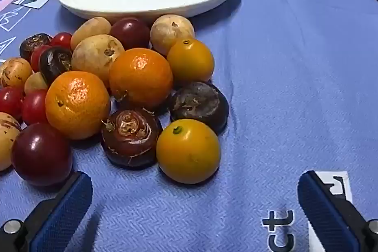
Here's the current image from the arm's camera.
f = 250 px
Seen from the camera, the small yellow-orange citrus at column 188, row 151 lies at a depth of 0.132 m.
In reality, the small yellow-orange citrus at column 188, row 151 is 0.037 m wide.
